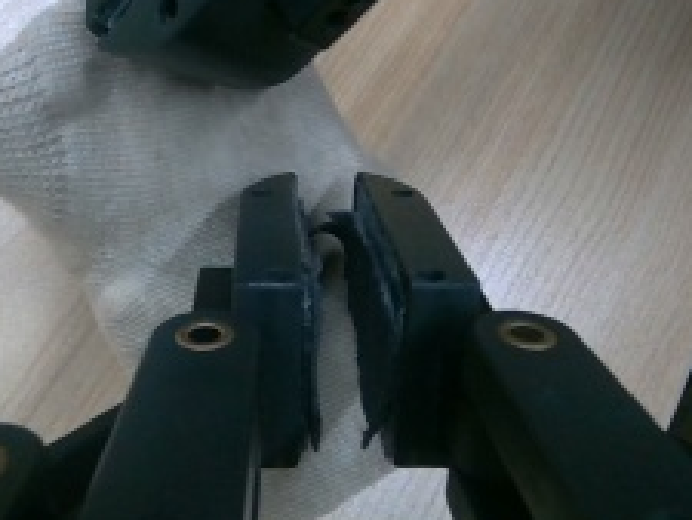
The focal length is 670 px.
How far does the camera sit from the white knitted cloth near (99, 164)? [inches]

approximately 3.2 inches

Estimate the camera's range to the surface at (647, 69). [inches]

approximately 6.5 inches

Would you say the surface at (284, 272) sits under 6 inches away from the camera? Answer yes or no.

yes

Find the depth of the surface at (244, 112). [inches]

approximately 3.6 inches

